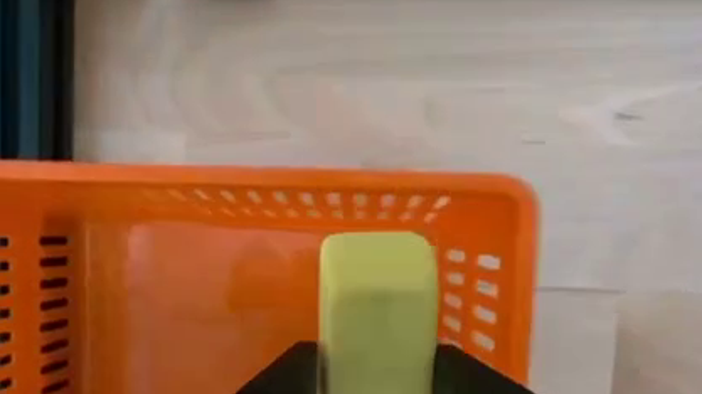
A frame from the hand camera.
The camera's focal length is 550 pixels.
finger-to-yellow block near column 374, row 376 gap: 6 millimeters
